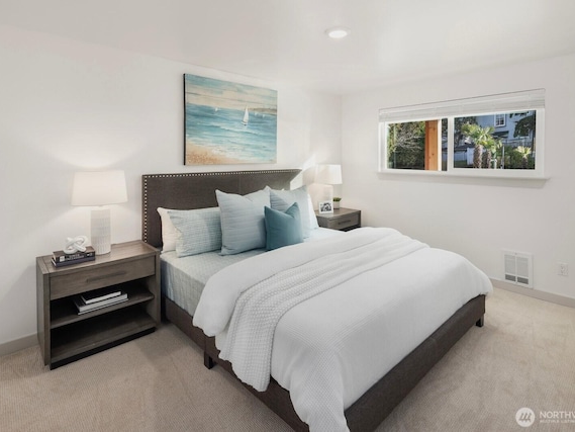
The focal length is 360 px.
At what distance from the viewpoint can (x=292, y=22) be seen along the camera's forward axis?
2.34 m

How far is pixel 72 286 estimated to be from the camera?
238cm

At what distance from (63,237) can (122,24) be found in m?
1.58

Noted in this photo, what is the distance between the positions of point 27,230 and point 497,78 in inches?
166

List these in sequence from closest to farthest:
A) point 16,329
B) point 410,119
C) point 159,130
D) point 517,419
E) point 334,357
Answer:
1. point 334,357
2. point 517,419
3. point 16,329
4. point 159,130
5. point 410,119

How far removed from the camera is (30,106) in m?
2.49

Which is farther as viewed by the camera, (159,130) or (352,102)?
(352,102)

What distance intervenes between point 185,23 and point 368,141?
283 cm

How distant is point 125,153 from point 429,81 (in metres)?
3.20

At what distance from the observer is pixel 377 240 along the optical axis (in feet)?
9.80

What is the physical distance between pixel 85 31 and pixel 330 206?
3003 mm

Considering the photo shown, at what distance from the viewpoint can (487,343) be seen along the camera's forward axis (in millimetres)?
2606

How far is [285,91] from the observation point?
13.6 feet

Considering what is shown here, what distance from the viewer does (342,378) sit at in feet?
5.08

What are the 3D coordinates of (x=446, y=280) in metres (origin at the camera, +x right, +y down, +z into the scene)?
(1.05, 0.43, 2.38)

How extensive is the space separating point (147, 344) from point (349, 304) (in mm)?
1628

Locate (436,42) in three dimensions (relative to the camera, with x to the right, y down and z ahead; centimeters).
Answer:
(113, -131, 274)

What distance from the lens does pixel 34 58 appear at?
2.49m

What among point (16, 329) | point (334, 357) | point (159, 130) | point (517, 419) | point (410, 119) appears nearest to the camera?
point (334, 357)

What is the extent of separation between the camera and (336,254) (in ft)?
8.56

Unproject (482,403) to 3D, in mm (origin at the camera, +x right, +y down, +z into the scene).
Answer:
(1078, 1034, 1995)

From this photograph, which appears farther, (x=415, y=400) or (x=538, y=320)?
(x=538, y=320)

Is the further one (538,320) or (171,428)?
(538,320)
